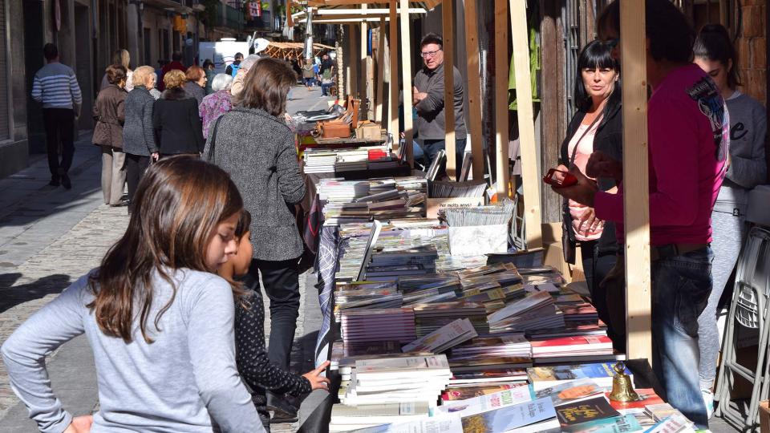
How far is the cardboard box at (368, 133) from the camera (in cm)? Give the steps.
Edge pixels: (355, 131), (381, 131)
Real span ≈ 28.8 cm
Apparent span = 381 - 355 = 26 px
Focal length ≈ 1020 px
Depth = focal length · real span / apparent span = 1020 · 28.8 / 26 = 1129.8 cm
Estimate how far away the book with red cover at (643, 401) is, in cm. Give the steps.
Edge pixels: (608, 402), (661, 397)
Real span ≈ 14.2 cm
Apparent span = √((661 - 608)² + (402 - 397)²) = 53 px
Depth = focal length · real span / apparent span = 1020 · 14.2 / 53 = 273.3 cm
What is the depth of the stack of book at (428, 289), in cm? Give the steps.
Edge pixels: (399, 292), (460, 285)
Real span ≈ 22.8 cm
Apparent span = √((460 - 399)² + (292 - 285)²) = 61 px
Depth = focal length · real span / apparent span = 1020 · 22.8 / 61 = 381.2 cm
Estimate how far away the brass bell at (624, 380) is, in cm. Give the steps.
Edge pixels: (617, 361), (635, 401)
Real span ≈ 11.8 cm
Apparent span = √((635 - 617)² + (401 - 361)²) = 44 px
Depth = focal length · real span / apparent span = 1020 · 11.8 / 44 = 273.5 cm
